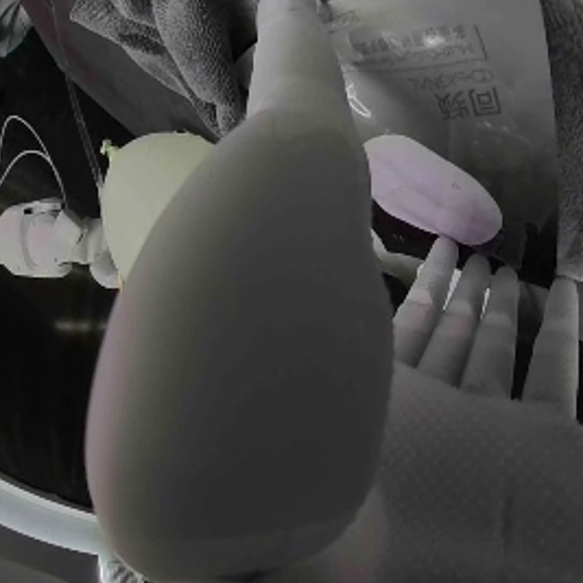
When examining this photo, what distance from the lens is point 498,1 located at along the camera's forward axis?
0.04 meters

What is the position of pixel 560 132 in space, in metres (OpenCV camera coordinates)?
(0.085, -0.037, 0.061)

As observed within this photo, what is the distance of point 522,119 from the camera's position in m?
0.06

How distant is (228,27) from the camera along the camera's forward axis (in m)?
0.10

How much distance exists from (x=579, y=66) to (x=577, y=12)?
0.01 m

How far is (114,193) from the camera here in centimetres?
28.5

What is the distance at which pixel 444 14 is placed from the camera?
0.178 ft

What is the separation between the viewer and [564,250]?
103mm

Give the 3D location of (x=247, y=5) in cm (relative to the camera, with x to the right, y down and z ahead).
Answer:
(-2.1, -8.8, 9.4)

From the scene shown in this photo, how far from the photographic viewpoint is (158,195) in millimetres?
282

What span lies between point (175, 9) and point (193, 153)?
21.9 centimetres

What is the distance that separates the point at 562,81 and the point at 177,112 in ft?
1.12

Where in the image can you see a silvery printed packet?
[463, 81]

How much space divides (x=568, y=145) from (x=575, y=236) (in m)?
0.05

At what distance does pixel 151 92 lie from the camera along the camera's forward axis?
0.30 metres
